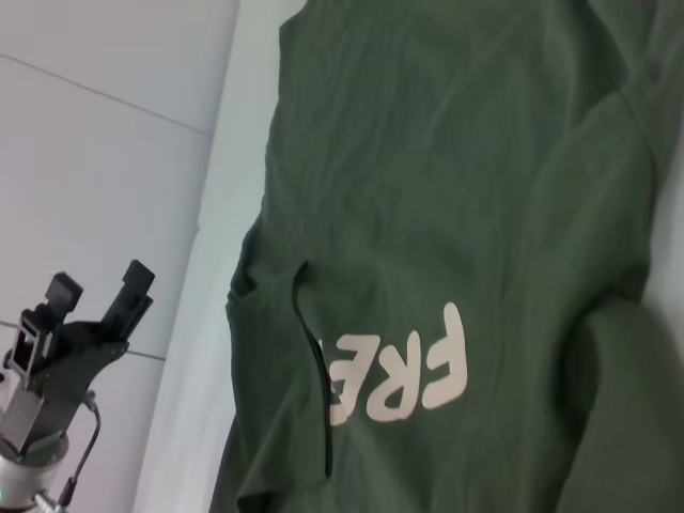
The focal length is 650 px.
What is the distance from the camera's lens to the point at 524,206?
28.9cm

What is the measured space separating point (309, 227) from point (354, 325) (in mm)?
155

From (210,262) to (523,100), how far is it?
0.614 meters

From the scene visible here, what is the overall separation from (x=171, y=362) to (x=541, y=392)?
73.5cm

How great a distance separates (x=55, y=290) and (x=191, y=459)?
0.303 metres

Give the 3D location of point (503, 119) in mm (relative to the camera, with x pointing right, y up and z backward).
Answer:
(78, 70, -325)

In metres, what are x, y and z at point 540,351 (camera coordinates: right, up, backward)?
(0.073, -0.035, -0.246)

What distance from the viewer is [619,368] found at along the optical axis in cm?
21.6

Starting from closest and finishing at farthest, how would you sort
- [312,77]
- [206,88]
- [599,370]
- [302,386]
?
[599,370] → [302,386] → [312,77] → [206,88]

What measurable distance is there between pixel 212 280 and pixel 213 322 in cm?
8.0

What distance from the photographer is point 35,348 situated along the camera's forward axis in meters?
0.435

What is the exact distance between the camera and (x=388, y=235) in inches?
15.78

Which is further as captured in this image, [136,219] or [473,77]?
[136,219]

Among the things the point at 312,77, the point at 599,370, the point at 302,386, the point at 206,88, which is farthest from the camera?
the point at 206,88

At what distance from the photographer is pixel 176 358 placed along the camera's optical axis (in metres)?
0.877

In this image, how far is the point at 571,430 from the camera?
226mm

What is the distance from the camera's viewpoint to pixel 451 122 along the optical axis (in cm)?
37.2

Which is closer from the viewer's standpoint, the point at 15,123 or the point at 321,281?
the point at 321,281

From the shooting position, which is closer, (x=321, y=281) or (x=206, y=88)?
(x=321, y=281)

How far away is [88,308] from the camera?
3.047 feet

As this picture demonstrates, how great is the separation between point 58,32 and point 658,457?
1.070 meters

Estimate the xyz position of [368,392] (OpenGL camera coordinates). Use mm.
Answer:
(11, -72, -351)

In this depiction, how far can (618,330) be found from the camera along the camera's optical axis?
0.221 meters
